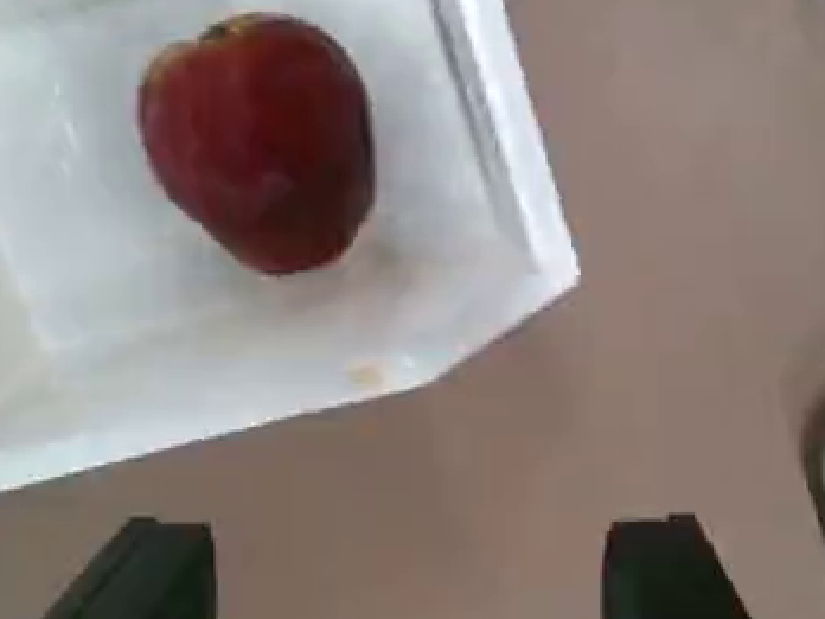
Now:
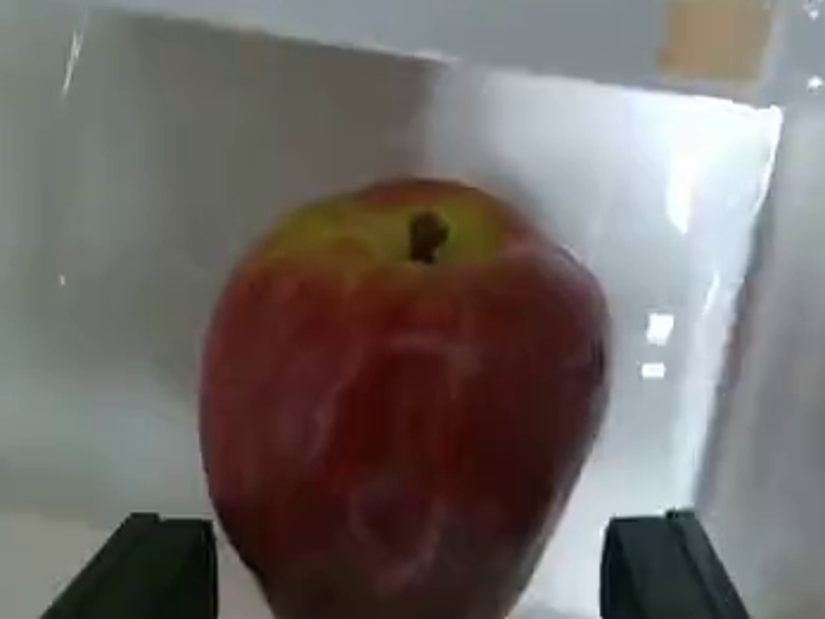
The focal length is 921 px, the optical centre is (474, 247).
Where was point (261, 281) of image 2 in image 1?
[150, 91]
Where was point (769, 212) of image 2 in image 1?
out of view
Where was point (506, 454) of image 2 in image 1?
[279, 108]
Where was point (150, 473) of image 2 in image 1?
[184, 271]
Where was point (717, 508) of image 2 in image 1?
[484, 142]
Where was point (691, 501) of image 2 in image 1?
[474, 149]
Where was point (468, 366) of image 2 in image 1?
[241, 74]
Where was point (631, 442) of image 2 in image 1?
[424, 129]
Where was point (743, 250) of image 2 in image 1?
out of view
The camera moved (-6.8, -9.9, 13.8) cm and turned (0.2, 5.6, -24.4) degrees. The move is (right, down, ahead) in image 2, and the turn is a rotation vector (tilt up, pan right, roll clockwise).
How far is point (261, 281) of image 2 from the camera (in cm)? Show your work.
Same point in image 1: (150, 91)
Lens distortion: small
Without the rotation = (150, 91) rotated by (-0.2, -5.6, 24.4) degrees = (146, -55)
Shift in y = -55 - 281 = -336 px
Pixels from centre = -55 - 247 = -302 px
Depth = (focal length * move down - pixels from centre * move ahead) / shift = (921 * (-9.9) - (-302) * 13.8) / (-336) = (-9117.9 - (-4167.6)) / (-336) = -4950.3 / (-336) = 14.7 cm
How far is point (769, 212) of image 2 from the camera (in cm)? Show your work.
Same point in image 1: out of view, so can't triangulate
Depth: about 19.3 cm
